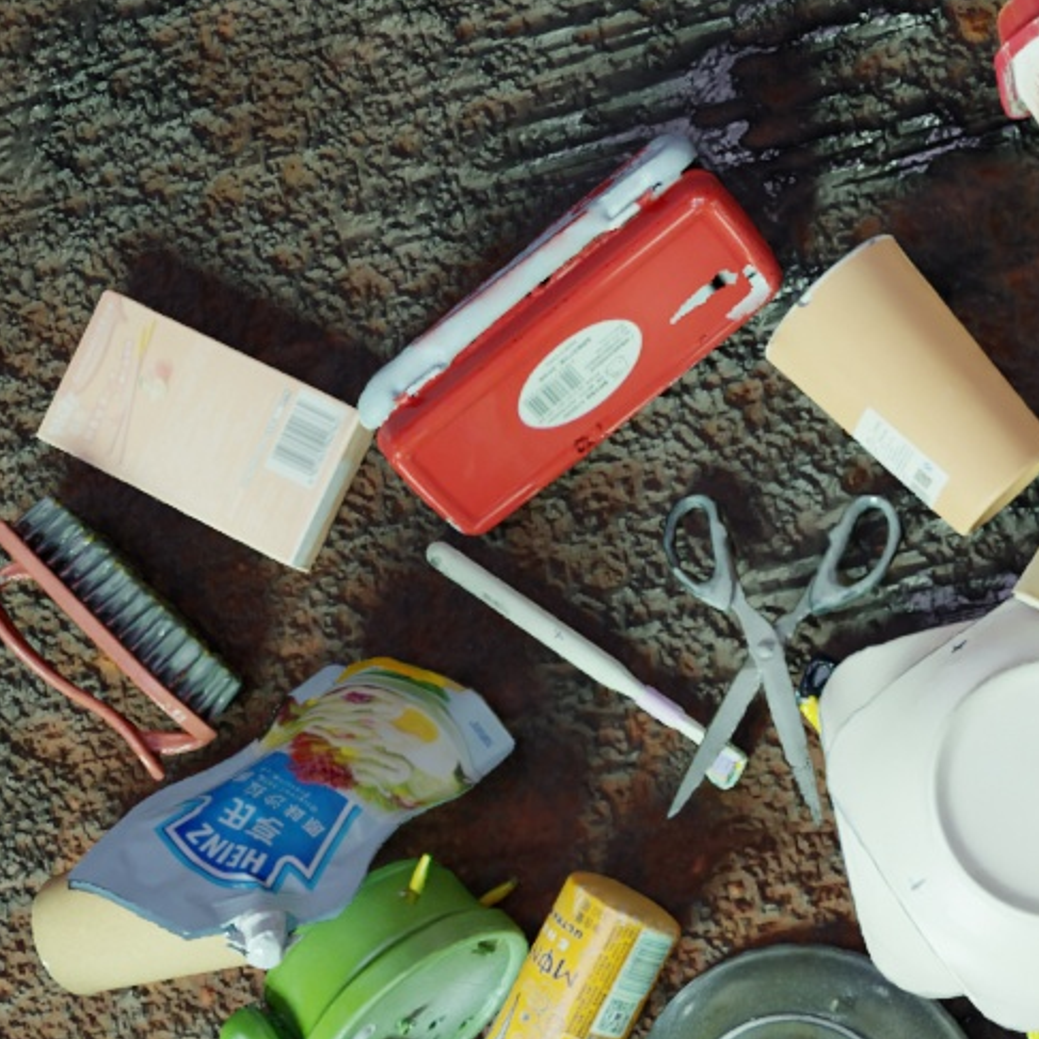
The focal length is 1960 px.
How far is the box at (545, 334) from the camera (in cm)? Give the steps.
Edge pixels: (401, 478), (737, 201)
Actual span ≈ 20.6 cm
Span in the image = √((737 - 401)² + (478 - 201)²) = 435 px
Distance from the camera = focal length · actual span / span in the image = 1960 · 20.6 / 435 = 92.8 cm
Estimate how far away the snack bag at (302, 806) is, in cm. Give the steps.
Edge pixels: (77, 994), (448, 679)
Actual span ≈ 21.6 cm
Span in the image = √((448 - 77)² + (994 - 679)²) = 487 px
Distance from the camera = focal length · actual span / span in the image = 1960 · 21.6 / 487 = 86.9 cm
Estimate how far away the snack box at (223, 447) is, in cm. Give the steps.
Edge pixels: (69, 360), (345, 496)
Actual span ≈ 15.3 cm
Span in the image = √((345 - 69)² + (496 - 360)²) = 308 px
Distance from the camera = focal length · actual span / span in the image = 1960 · 15.3 / 308 = 97.4 cm
